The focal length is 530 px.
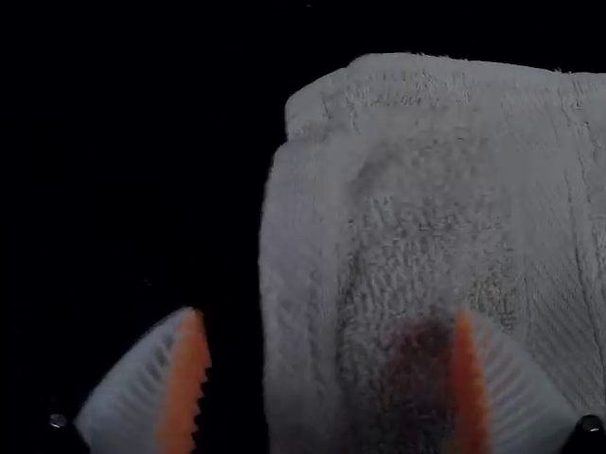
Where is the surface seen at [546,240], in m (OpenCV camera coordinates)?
(0.073, 0.001, 0.163)

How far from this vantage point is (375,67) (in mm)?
167

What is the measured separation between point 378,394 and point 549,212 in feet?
0.279

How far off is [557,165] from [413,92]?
0.058m

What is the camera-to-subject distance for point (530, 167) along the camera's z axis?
169 millimetres

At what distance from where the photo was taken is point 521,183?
167 mm

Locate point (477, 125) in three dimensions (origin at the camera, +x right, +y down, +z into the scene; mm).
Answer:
(51, -39, 172)

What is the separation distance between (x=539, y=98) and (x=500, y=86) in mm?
16

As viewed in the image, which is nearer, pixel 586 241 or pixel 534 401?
pixel 534 401

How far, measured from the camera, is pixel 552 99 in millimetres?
172

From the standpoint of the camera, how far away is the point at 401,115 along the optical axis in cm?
16.9

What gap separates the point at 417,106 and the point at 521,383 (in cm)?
10.2

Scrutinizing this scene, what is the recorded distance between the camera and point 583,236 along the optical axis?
0.531 ft

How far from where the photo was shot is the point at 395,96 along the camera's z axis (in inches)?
6.64

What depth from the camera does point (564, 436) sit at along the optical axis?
0.088m

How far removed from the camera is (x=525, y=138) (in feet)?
0.561

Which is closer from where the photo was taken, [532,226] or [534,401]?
[534,401]

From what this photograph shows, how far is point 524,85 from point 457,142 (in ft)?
0.121

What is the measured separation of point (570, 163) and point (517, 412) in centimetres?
10.7

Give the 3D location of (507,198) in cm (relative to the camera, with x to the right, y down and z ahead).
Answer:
(5.9, -1.3, 16.5)
